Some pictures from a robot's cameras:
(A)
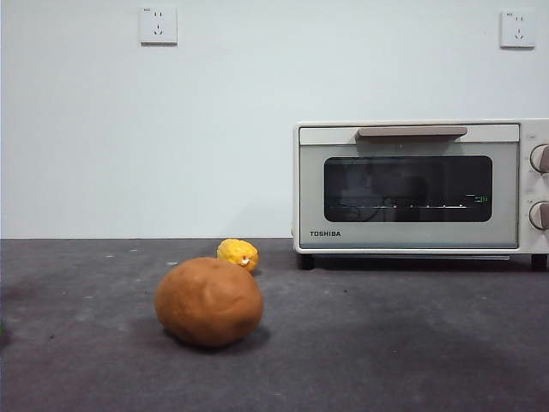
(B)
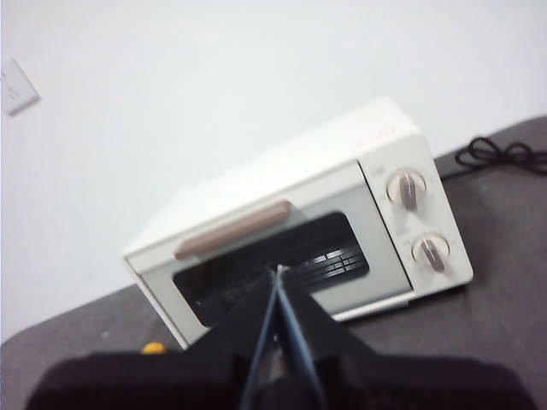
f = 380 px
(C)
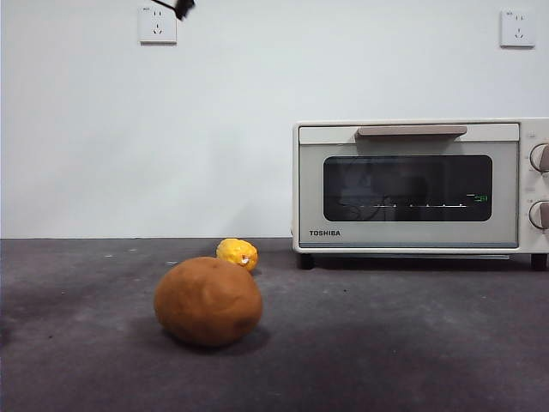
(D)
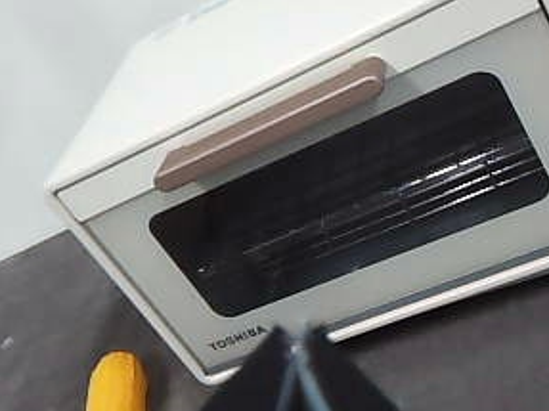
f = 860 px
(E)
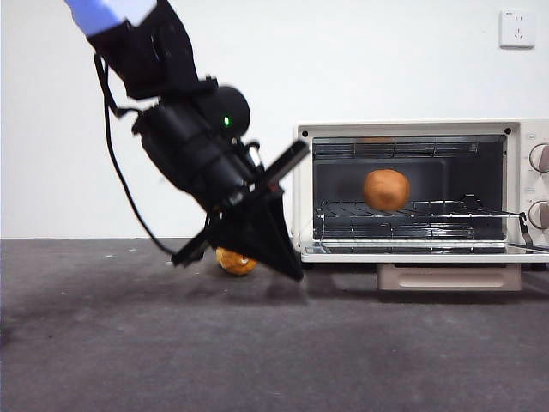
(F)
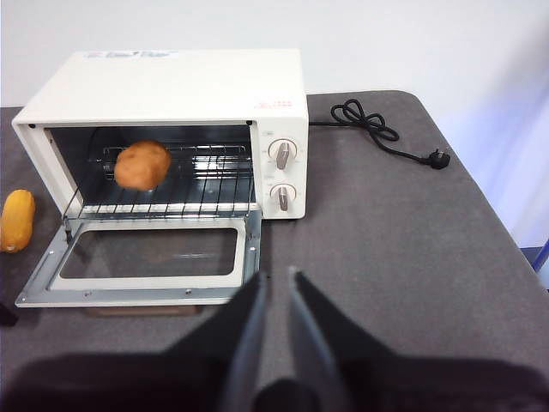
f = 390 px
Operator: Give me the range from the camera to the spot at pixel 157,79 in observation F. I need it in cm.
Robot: 53.1 cm
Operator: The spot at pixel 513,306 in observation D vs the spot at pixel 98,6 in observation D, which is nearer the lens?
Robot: the spot at pixel 513,306 in observation D
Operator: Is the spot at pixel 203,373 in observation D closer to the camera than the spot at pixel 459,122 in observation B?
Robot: yes
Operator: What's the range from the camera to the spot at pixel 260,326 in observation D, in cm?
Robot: 54.3 cm
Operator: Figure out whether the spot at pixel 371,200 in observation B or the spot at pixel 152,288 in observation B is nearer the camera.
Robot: the spot at pixel 371,200 in observation B
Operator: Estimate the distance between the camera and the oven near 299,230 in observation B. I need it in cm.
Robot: 41.6 cm
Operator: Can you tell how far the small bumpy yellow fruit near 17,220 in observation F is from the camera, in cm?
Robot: 57.3 cm
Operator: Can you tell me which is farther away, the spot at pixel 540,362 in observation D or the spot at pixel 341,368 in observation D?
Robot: the spot at pixel 540,362 in observation D
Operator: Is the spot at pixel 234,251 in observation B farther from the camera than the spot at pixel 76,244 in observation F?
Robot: no
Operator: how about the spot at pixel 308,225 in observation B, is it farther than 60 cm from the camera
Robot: no
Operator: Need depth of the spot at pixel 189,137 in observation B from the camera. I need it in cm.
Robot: 81.0 cm
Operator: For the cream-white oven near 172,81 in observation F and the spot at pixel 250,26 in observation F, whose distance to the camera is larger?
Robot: the spot at pixel 250,26 in observation F
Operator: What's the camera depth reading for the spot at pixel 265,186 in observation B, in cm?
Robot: 42.8 cm
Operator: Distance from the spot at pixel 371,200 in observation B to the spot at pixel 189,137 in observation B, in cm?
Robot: 52.5 cm
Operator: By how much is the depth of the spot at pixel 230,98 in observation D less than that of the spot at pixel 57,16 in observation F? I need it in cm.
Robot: 30.8 cm
